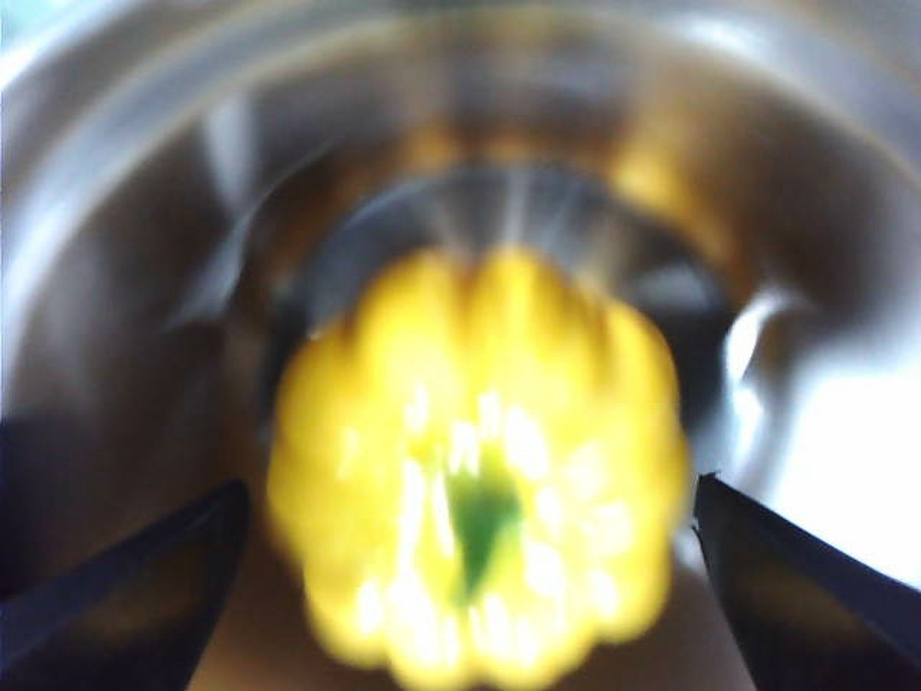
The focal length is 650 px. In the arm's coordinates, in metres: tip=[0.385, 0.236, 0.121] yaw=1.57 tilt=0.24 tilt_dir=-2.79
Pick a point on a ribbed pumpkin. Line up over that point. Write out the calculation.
Ribbed pumpkin: pixel (475, 534)
Spot straight below the gripper: (477, 499)
Gap right in the picture ~ 0.001 m
Gap up in the picture ~ 0.003 m
Picture right, in the arm's axes = (cos(yaw), sin(yaw)) = (cos(1.57), sin(1.57)) = (0.001, 1.000)
Picture up, in the arm's axes = (-sin(yaw), cos(yaw)) = (-1.000, 0.001)
Move = gap right * picture right + gap up * picture up = 0.001 * (0.001, 1.000) + 0.003 * (-1.000, 0.001) = (-0.003, 0.001) m
Target = tip + move = (0.385, 0.236) + (-0.003, 0.001) = (0.382, 0.237) m
Distance to move = sqrt((-0.003)**2 + 0.001**2) = 0.003 m
Lined up before moving (within 0.02 m)? 0.003 < 0.02, so yes
